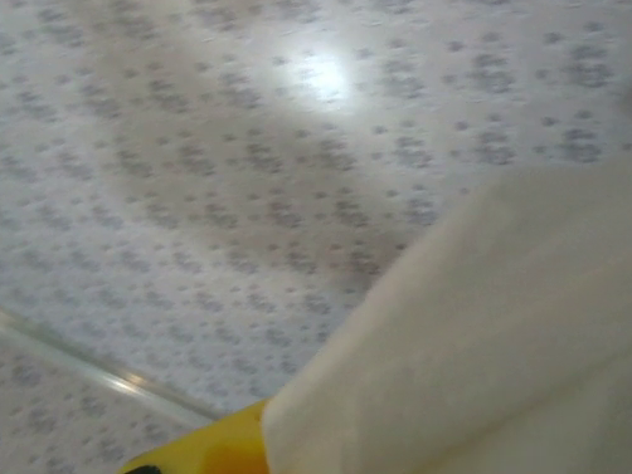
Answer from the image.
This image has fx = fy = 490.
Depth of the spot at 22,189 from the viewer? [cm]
67.8 cm

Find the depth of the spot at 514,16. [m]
0.443 m

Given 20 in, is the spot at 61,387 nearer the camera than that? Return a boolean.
False

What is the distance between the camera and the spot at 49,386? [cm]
88.2 cm

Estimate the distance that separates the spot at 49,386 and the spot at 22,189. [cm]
40.2 cm

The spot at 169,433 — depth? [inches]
37.7 in

